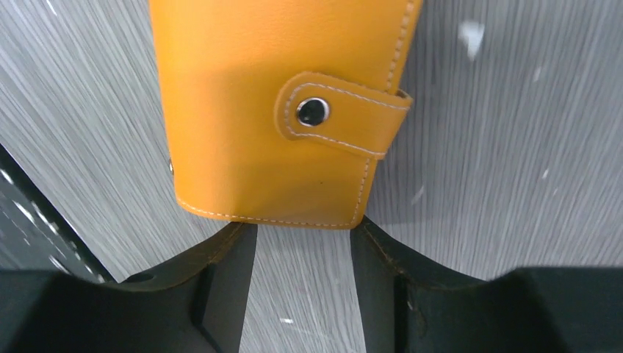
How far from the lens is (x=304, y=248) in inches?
6.46

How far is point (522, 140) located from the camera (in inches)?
4.74

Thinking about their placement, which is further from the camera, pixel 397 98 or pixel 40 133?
pixel 40 133

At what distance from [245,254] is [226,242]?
0.017 m

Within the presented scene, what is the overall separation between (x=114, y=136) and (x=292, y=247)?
95 millimetres

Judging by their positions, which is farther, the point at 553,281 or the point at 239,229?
the point at 239,229

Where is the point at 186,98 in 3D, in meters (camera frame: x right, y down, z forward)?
(-0.035, -0.024, 0.092)

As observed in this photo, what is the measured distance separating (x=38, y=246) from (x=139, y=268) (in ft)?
0.184

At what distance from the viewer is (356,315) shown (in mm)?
197

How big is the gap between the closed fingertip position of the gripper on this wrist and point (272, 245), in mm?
26

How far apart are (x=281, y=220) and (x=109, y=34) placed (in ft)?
0.287

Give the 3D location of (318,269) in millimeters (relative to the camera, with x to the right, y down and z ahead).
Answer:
(6, 48, 173)

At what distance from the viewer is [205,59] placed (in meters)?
0.085

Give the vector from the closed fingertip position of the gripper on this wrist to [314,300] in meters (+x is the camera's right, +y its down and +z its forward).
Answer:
(0.007, 0.054, 0.041)

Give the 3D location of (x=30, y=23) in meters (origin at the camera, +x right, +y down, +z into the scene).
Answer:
(-0.093, -0.053, 0.106)

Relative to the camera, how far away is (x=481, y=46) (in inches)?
4.01

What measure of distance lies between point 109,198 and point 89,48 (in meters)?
0.072

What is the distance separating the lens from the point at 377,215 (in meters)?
0.148

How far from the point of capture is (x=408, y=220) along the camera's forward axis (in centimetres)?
14.8

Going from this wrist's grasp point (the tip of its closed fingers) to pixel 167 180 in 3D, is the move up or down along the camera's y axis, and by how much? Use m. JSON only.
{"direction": "up", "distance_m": 0.018}

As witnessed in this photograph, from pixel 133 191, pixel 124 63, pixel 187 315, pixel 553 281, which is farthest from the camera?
pixel 133 191

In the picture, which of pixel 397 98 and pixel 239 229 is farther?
pixel 239 229

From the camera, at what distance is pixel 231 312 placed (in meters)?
0.099

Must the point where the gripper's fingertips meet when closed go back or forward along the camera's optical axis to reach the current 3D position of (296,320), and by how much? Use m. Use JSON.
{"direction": "forward", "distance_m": 0.056}

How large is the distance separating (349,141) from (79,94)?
10.5 centimetres

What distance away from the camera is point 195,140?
100 millimetres

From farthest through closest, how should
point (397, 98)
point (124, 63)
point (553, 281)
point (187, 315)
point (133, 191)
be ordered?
point (133, 191)
point (124, 63)
point (397, 98)
point (187, 315)
point (553, 281)
